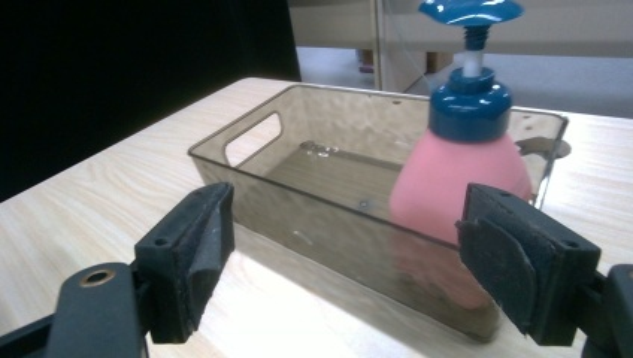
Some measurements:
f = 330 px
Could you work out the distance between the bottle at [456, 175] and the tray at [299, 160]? 24.0 centimetres.
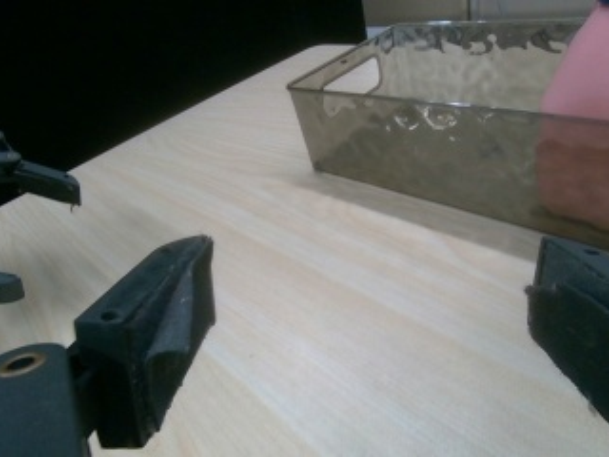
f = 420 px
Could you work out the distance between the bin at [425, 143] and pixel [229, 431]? 19.5 centimetres.
